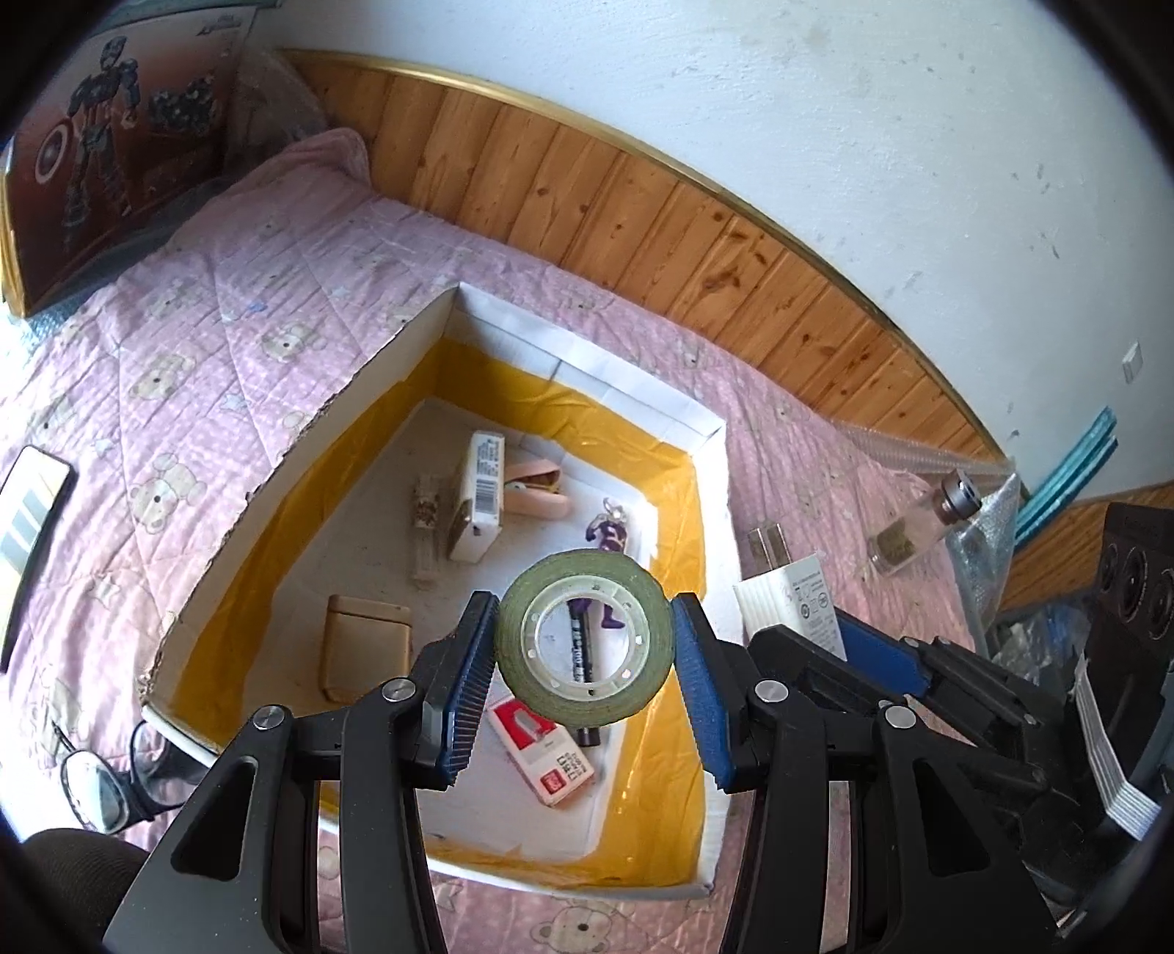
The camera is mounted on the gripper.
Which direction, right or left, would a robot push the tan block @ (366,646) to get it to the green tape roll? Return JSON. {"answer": "right"}
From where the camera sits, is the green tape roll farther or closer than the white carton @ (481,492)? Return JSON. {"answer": "closer"}
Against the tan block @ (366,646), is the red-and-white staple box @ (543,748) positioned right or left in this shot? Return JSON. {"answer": "right"}
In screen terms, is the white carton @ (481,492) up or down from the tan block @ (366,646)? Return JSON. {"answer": "up"}
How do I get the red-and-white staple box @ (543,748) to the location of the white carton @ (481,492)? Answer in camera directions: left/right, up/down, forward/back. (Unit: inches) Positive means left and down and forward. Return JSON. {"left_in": 1.5, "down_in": -5.8, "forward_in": 1.7}
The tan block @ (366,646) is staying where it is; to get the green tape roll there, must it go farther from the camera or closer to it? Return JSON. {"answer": "farther"}
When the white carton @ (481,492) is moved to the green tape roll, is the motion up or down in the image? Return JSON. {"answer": "down"}
